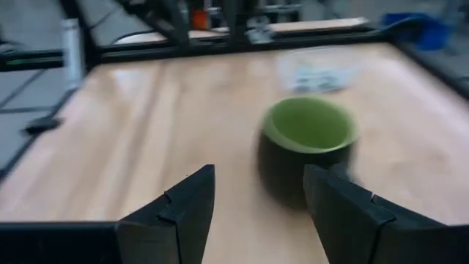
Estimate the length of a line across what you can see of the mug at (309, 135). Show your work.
True size ~ 11.2 cm
Edge pixels: (263, 184), (338, 106)
Apparent size = sqrt((338 - 263)**2 + (184 - 106)**2) = 108 px
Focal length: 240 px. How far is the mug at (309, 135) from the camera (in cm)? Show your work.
Depth = focal length * true size / apparent size = 240 * 11.2 / 108 = 24.9 cm
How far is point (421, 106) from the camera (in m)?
0.395
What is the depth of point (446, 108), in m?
0.388
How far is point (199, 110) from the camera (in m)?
0.419
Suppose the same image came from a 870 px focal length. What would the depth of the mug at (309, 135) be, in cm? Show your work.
Depth = focal length * true size / apparent size = 870 * 11.2 / 108 = 90.2 cm
